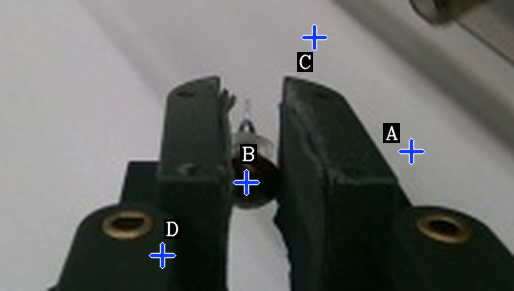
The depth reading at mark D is 6 centimeters.
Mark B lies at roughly 9 centimeters from the camera.
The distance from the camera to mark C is 21 centimeters.
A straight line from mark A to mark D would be 13 centimeters long.
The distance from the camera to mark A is 19 centimeters.
